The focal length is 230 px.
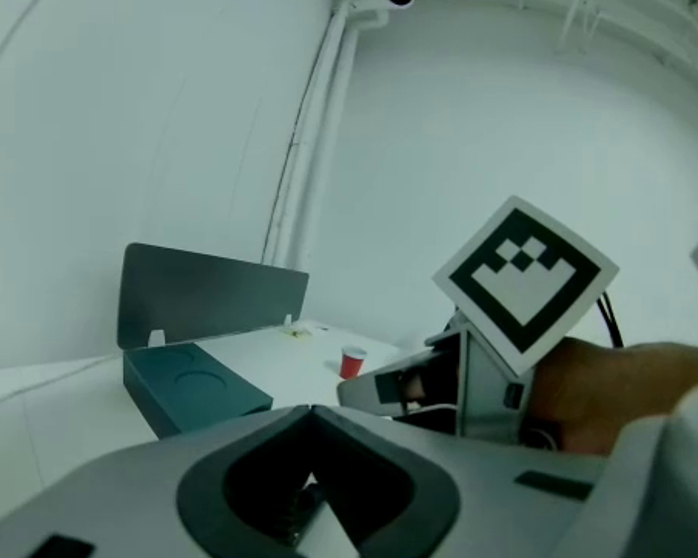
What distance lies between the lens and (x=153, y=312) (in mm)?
416

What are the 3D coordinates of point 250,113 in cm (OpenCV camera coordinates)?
(-33.3, -60.7, 69.7)

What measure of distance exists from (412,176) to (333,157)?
1.469 feet

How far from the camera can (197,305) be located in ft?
1.769

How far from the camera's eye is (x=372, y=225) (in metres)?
1.204

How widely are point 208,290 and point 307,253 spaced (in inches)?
24.36

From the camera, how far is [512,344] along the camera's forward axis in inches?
3.49

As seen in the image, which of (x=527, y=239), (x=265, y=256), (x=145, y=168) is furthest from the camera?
(x=265, y=256)

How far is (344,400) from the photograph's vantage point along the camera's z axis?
6.97 inches

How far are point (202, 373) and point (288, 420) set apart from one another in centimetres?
33.4

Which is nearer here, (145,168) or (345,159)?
(145,168)

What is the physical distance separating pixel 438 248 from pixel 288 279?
73.4 cm

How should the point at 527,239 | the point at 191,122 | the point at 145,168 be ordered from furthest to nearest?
the point at 191,122, the point at 145,168, the point at 527,239

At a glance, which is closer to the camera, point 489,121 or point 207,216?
point 207,216

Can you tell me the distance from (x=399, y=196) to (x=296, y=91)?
712 mm

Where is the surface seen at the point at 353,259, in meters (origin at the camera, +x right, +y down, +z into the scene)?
(0.025, -0.101, 1.218)

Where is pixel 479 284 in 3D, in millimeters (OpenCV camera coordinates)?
(63, 2, 107)

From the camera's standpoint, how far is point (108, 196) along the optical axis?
0.349 m

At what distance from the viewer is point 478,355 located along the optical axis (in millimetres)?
102

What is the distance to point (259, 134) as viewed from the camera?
770 millimetres

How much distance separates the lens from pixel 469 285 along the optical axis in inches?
4.32

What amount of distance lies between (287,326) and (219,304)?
1.395ft

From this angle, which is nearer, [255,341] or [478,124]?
[255,341]
